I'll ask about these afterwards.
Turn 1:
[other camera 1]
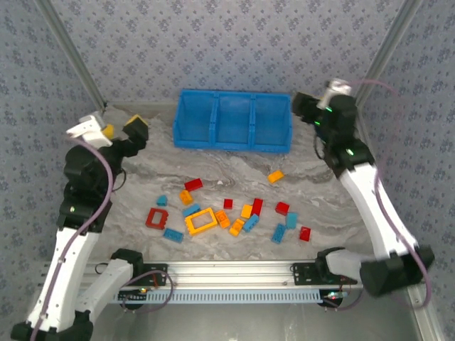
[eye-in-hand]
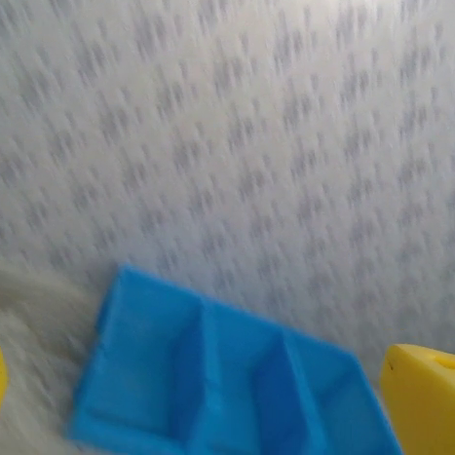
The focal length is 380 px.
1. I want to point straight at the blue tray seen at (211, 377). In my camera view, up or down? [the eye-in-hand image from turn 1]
down
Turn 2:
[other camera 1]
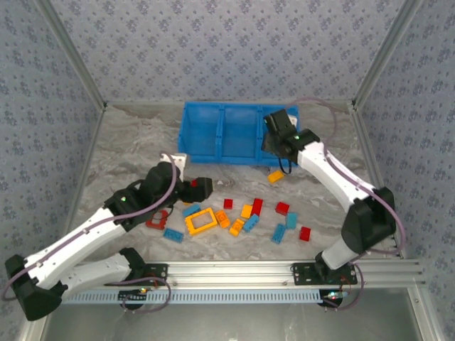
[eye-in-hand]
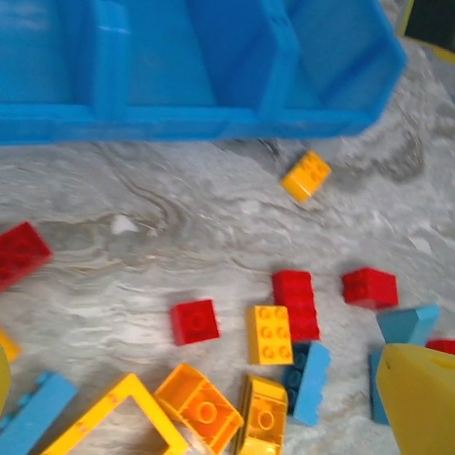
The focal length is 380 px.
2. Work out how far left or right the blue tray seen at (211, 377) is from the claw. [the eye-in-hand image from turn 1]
2.8 centimeters to the right
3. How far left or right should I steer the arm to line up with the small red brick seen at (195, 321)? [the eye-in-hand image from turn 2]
0.3 centimeters to the right
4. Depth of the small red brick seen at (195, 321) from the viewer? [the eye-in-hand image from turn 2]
30.1 centimeters
